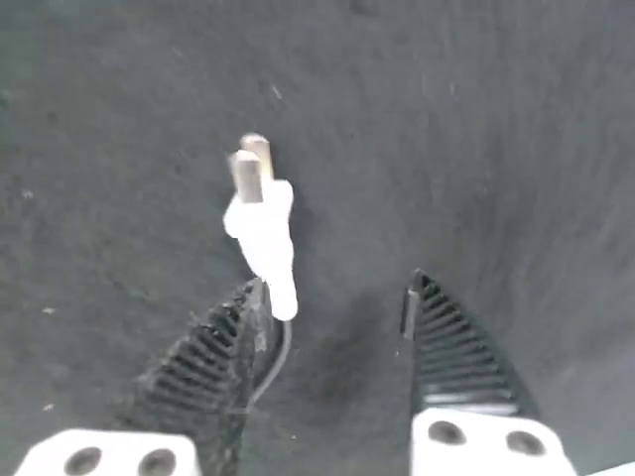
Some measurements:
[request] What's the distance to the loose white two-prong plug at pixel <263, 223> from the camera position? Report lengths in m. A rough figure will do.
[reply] 0.12 meters
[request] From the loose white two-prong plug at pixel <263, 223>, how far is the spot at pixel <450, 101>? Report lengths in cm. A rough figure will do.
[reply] 6 centimeters
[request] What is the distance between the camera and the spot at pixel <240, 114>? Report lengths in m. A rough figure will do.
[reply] 0.12 meters
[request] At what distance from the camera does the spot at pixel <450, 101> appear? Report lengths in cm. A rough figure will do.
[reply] 13 centimeters
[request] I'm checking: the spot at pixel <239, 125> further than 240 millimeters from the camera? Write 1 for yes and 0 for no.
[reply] 0
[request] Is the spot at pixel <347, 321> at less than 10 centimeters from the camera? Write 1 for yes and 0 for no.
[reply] 0
